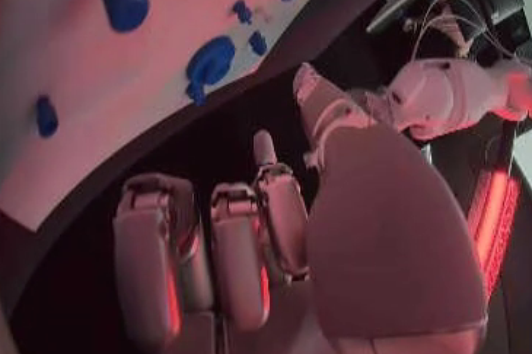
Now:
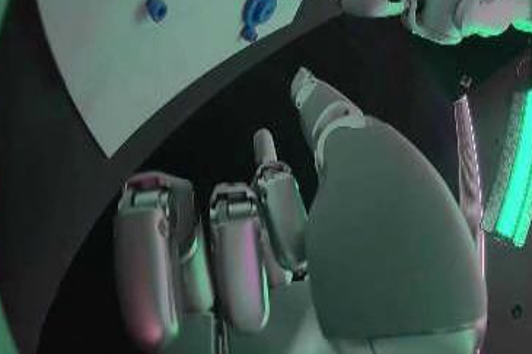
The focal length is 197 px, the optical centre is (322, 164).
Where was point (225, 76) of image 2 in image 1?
[169, 129]
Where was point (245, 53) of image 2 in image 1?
[195, 104]
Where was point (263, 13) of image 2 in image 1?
[214, 72]
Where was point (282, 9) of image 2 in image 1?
[240, 66]
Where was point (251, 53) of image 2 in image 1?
[202, 103]
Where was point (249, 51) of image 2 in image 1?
[201, 102]
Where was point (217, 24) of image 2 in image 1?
[152, 87]
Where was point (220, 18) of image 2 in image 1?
[155, 81]
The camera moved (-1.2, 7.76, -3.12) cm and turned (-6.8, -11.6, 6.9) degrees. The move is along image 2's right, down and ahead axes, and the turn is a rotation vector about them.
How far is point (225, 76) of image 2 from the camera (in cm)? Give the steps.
Same point in image 1: (169, 129)
Lens distortion: too large to triangulate
Depth by eye ≈ 31.7 cm
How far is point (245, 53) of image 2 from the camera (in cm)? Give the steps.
Same point in image 1: (195, 104)
Lens distortion: too large to triangulate
Depth by eye ≈ 33.0 cm
